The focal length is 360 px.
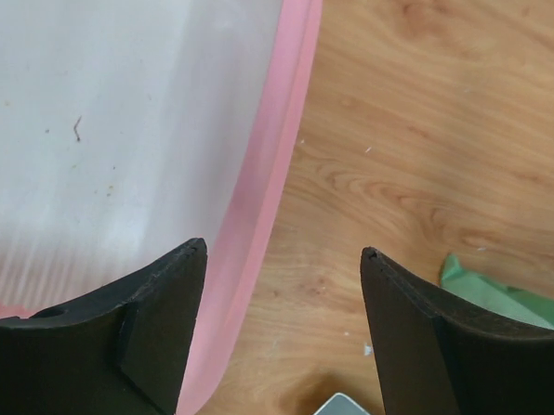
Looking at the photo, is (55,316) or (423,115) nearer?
(55,316)

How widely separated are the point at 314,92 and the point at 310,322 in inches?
8.21

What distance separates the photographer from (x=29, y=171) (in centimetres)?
27.1

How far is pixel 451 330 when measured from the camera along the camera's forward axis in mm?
69

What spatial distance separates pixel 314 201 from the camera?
328 millimetres

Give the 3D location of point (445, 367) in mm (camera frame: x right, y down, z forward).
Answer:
(33, 31, 70)

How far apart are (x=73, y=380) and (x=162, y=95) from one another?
0.27m

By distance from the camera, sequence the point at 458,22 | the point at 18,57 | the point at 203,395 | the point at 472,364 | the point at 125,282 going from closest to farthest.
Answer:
the point at 472,364, the point at 125,282, the point at 203,395, the point at 18,57, the point at 458,22

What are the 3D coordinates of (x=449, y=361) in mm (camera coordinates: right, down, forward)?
(33, 30, 69)

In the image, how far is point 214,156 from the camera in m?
0.30

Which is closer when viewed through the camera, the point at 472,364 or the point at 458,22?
the point at 472,364

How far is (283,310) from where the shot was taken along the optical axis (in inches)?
12.80

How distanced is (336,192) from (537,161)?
238mm

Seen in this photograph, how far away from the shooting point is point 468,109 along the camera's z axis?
14.25 inches

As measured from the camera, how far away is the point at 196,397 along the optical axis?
0.23 m

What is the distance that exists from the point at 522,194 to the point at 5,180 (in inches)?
18.87

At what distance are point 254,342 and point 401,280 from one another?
244 mm

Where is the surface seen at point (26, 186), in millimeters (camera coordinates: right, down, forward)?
(-187, -16, 272)

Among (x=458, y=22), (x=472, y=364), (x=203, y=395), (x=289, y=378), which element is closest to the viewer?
(x=472, y=364)

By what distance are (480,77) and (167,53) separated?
0.30 m

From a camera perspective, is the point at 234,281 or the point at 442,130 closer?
the point at 234,281

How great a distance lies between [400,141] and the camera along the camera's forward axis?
0.34m

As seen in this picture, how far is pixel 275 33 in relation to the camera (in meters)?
0.31
